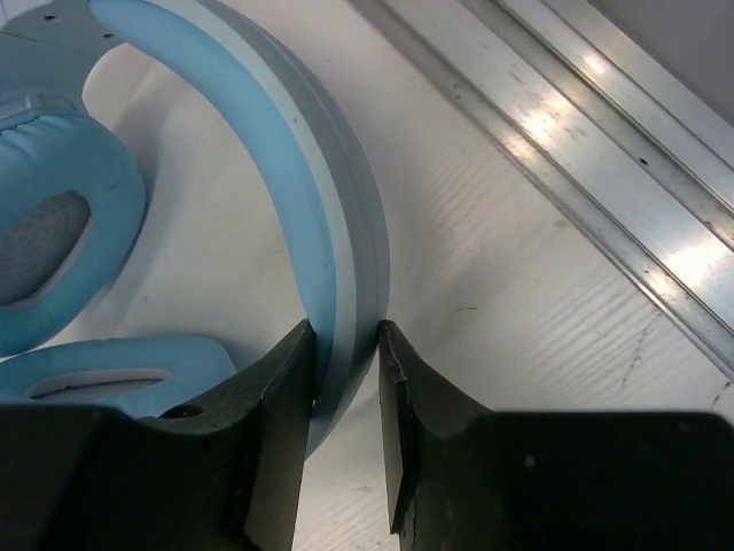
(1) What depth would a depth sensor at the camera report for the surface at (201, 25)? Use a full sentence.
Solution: Relative to the camera, the surface at (201, 25) sits at a depth of 11.8 centimeters.
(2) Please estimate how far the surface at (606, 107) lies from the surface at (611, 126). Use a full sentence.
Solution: The 3D distance between the surface at (606, 107) and the surface at (611, 126) comes to 0.7 centimeters.
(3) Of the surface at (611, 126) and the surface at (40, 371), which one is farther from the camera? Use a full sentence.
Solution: Seen from the camera, of the surface at (40, 371) and the surface at (611, 126) the further one is the surface at (40, 371).
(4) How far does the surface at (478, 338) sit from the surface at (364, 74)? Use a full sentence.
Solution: The estimated distance from the surface at (478, 338) to the surface at (364, 74) is 11.8 centimeters.
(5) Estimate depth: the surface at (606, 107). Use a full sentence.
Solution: From the viewpoint of this photo, the surface at (606, 107) is 16.0 centimeters away.
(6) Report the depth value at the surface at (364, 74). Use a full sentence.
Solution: As far as I can tell, the surface at (364, 74) is 18.5 centimeters from the camera.
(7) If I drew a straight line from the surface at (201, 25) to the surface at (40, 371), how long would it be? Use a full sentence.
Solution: The 3D distance between the surface at (201, 25) and the surface at (40, 371) comes to 16.1 centimeters.
